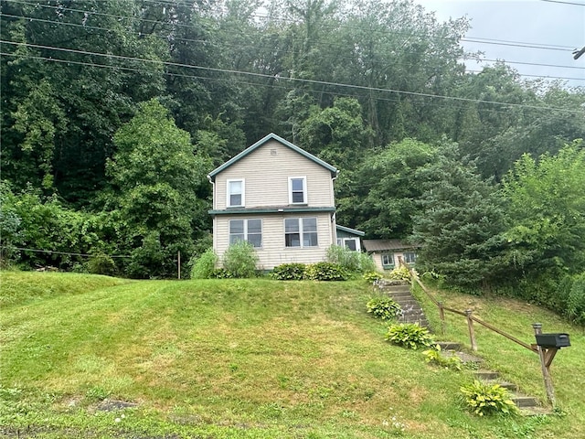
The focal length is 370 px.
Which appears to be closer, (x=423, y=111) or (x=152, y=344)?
(x=152, y=344)

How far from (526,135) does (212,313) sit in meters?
26.8

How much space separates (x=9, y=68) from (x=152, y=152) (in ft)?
28.3

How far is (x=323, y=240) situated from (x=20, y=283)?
35.7 ft

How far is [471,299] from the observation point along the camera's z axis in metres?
14.4

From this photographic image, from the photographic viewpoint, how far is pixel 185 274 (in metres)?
21.2

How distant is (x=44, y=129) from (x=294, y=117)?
793 inches

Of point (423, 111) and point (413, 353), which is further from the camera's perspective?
point (423, 111)

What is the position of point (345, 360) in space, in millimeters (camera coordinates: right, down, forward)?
(1106, 2971, 7828)

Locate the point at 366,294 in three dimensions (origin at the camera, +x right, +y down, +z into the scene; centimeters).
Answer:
(248, 251, 1255)

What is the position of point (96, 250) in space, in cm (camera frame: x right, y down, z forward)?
(-1028, 161, 1952)

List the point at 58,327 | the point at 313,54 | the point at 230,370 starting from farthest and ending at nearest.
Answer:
the point at 313,54
the point at 58,327
the point at 230,370

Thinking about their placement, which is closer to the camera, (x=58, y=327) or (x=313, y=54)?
(x=58, y=327)

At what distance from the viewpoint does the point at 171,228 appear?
69.6 ft

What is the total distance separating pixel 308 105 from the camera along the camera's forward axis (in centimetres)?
3438

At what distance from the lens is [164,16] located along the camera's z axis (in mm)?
31859

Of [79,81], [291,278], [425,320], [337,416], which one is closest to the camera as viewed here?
[337,416]

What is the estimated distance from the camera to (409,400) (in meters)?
6.45

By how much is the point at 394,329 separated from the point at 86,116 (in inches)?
874

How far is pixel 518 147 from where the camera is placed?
27.9m

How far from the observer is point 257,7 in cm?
4078

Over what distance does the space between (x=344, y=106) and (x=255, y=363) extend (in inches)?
1133

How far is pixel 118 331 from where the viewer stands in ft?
28.3
